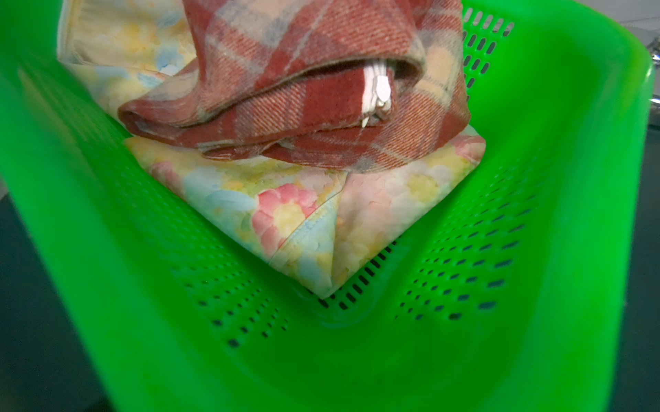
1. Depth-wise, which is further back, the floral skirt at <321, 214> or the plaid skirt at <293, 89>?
the floral skirt
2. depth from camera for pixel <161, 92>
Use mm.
144 mm
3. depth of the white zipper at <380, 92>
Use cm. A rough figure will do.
9 cm
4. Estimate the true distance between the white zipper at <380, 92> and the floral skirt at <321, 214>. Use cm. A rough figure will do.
7 cm
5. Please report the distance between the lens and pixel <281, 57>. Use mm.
92 mm
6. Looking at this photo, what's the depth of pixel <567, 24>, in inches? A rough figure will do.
5 in
